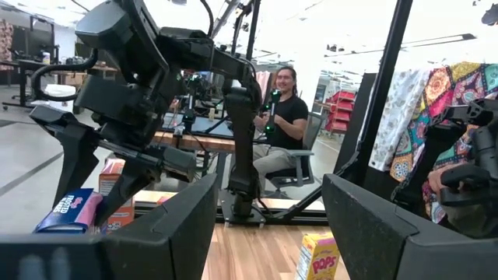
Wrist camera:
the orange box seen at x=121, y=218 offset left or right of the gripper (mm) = left by 180
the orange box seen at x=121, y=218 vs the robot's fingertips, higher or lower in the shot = lower
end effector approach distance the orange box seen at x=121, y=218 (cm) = 18
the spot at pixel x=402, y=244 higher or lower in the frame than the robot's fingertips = lower
